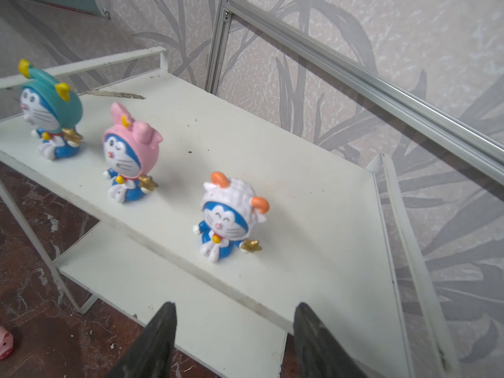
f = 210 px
<question>After a vertical cut through the gripper's center, which piece, left or right, should I keep to get rid of the teal-hatted figurine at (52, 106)?</question>
<answer>right</answer>
<question>Suppose the planner mirrors the frame horizontally. Which side, left or right, holds the teal-hatted figurine?</question>
<answer>right</answer>
